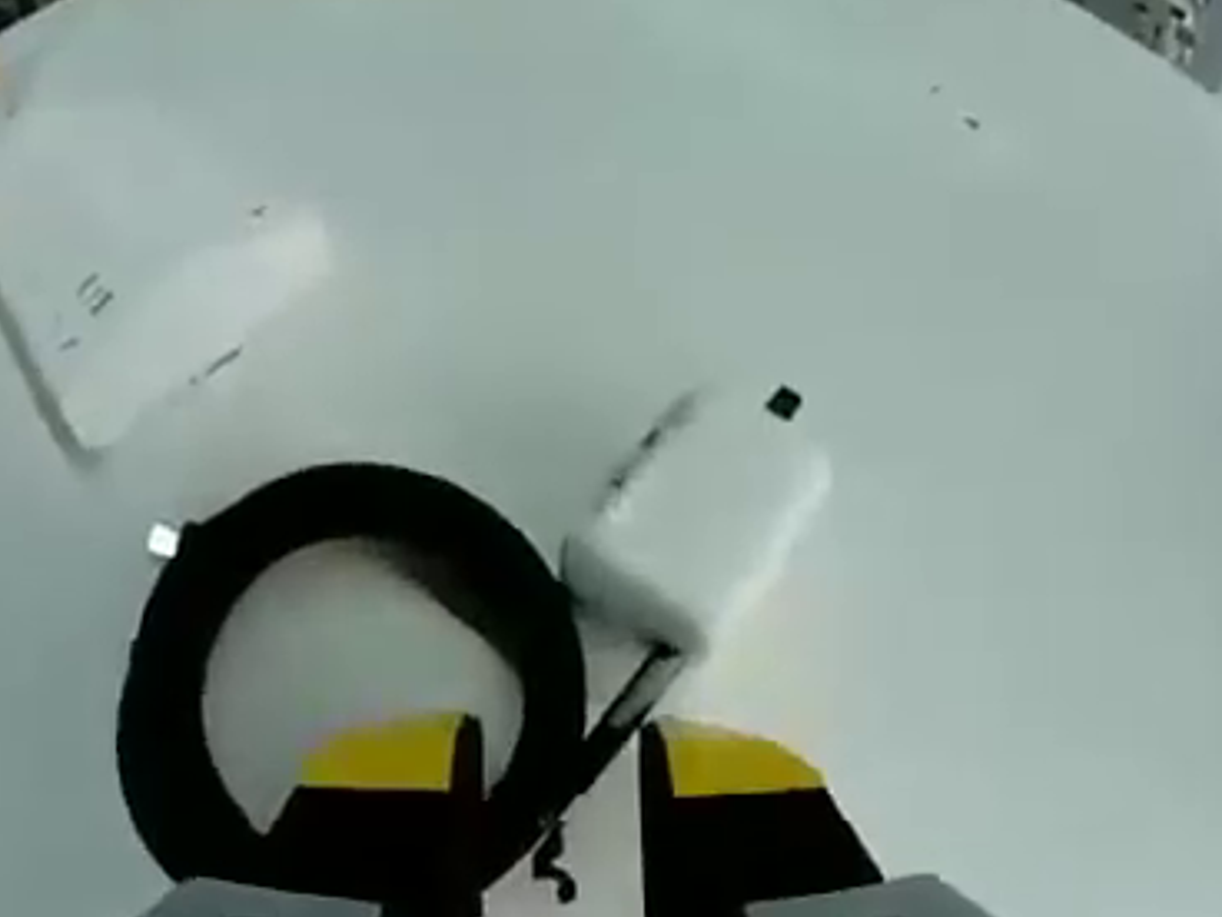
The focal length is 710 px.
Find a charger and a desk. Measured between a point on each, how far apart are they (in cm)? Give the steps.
Charger: at (695, 516), depth ≈ 13.0 cm
Desk: at (1100, 294), depth ≈ 24.4 cm
Offset in the image plane ≈ 23.1 cm
Depth offset = 24.4 - 13.0 = 11.4 cm
Total distance = √(offset in the image plane² + depth offset²) = √(23.1² + 11.4²) = 25.8 cm
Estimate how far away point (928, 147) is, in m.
0.301
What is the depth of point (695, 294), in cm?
22.0
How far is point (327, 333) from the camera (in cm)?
20.4
